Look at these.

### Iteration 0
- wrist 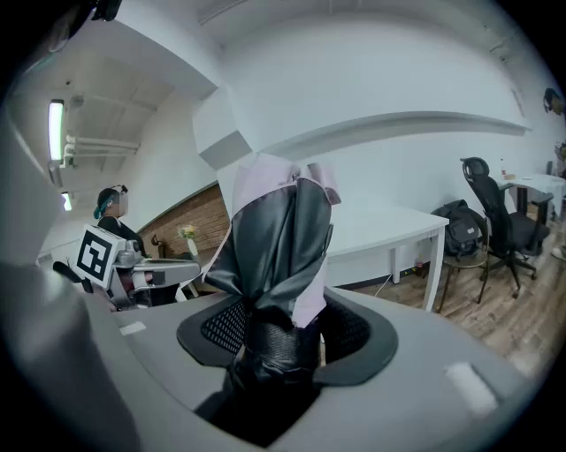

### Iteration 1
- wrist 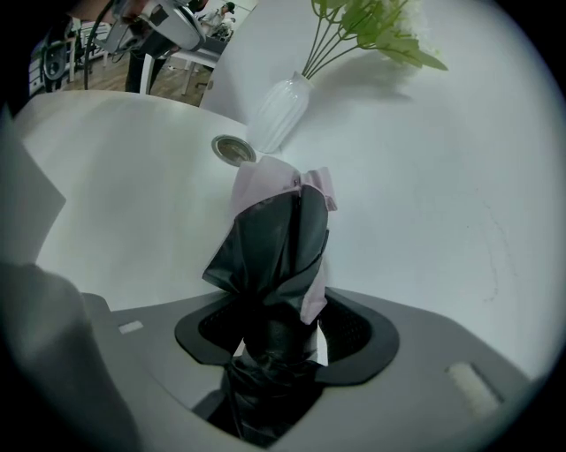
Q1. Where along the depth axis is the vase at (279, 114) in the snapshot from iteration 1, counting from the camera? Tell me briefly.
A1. 15.4 centimeters.

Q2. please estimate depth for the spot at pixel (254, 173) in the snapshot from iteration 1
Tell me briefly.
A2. The spot at pixel (254, 173) in the snapshot from iteration 1 sits about 11.0 centimeters away.

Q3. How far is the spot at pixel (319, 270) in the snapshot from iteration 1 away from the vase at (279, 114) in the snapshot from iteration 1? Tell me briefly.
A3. Approximately 19.8 centimeters.

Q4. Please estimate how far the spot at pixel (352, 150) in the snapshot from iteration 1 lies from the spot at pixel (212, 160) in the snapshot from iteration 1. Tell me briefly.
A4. It's about 16.2 centimeters.

